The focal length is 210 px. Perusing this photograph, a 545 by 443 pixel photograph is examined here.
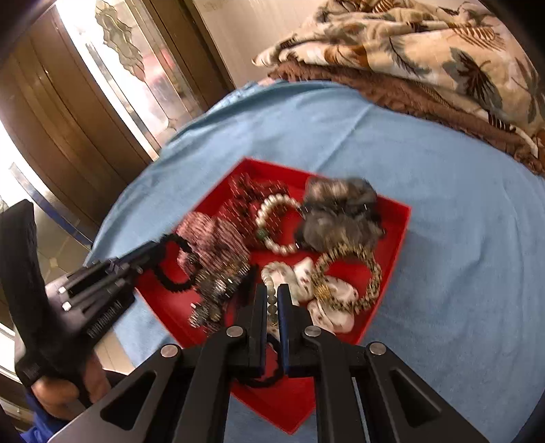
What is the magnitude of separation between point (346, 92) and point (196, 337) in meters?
0.549

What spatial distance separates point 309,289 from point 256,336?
0.097 metres

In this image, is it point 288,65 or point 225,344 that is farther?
point 288,65

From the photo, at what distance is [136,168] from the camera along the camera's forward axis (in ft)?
2.487

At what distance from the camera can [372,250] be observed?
0.525 ft

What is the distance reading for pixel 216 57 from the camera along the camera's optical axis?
80.1 centimetres

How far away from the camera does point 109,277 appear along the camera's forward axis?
118 millimetres

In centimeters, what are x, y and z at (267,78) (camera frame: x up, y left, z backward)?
(54.9, 1.6, -66.9)

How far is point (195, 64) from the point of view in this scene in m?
0.763

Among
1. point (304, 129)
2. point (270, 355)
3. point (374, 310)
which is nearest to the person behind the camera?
point (374, 310)

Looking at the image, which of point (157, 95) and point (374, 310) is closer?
point (374, 310)

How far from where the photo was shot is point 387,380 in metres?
0.045

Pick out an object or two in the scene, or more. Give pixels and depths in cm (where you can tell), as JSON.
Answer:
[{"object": "pearl bracelet", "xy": [276, 220]}, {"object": "pale bead strand", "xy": [272, 301]}, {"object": "gold patterned bracelet", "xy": [373, 272]}, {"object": "black hair tie", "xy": [176, 287]}, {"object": "grey scrunchie", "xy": [341, 210], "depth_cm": 18.8}, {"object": "white scrunchie", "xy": [339, 319], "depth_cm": 14.5}]

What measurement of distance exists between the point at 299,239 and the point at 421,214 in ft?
0.517

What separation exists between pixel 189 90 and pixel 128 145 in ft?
1.276

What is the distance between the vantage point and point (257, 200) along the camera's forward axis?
0.795 ft

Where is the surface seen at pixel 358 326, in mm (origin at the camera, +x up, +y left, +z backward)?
(-88, -74, -152)

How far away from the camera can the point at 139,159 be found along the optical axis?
0.753m
